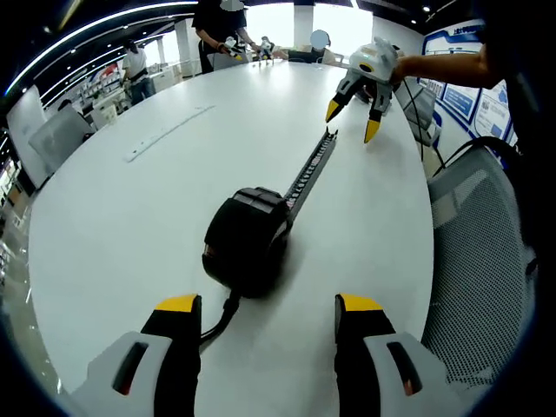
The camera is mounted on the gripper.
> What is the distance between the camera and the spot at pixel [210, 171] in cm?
27.9
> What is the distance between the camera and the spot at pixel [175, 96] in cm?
60.5
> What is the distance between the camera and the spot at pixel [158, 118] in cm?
45.2
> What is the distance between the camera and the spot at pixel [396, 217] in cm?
22.7
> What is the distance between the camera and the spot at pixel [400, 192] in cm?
25.7
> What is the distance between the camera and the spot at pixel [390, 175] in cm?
28.2
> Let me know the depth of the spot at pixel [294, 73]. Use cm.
82.3
